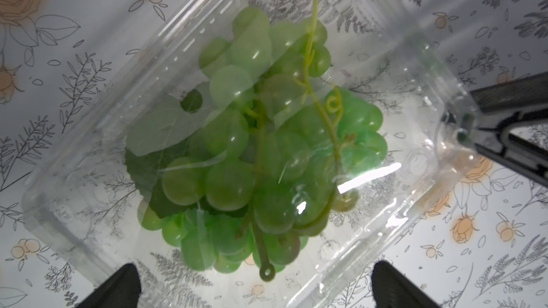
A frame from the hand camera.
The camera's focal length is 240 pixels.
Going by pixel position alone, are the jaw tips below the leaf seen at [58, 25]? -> yes
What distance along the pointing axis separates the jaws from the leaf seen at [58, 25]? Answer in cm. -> 9.7 cm
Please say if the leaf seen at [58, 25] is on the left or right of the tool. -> left
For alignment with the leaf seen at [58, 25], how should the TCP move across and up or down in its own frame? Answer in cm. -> left 11.9 cm / up 7.9 cm
